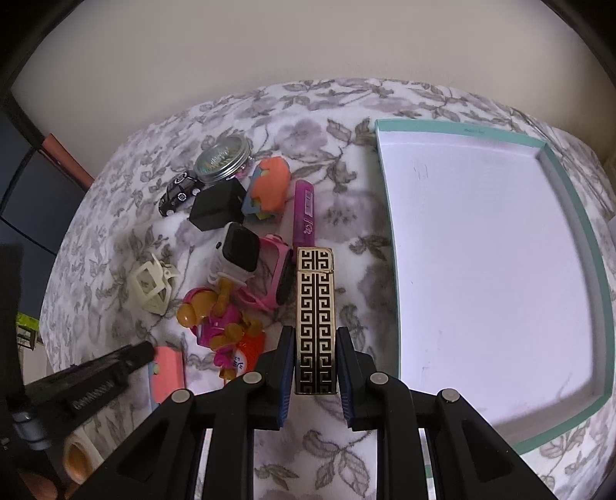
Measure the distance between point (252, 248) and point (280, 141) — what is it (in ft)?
0.532

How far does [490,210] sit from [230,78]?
0.507 meters

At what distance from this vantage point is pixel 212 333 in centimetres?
14.1

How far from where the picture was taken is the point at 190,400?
62mm

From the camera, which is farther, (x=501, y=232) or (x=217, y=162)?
(x=217, y=162)

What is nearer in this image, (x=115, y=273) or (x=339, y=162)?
(x=339, y=162)

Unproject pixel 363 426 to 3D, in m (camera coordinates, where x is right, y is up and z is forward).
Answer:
(0.016, -0.050, 0.063)

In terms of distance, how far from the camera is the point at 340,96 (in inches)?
10.79

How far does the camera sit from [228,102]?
0.357 metres

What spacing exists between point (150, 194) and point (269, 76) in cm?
30.4

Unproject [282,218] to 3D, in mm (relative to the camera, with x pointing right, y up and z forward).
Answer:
(-27, 48, 211)

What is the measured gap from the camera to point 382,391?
6.8cm

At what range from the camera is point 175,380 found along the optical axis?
15.9 cm

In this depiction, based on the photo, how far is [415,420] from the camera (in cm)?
5.4

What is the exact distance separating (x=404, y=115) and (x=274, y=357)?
0.968 ft

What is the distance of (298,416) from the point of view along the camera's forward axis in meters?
0.146

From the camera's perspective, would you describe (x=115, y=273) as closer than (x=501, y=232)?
No

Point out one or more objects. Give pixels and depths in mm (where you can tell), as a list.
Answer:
- gold-and-black patterned bar (315,319): 114 mm
- teal box (397,277)
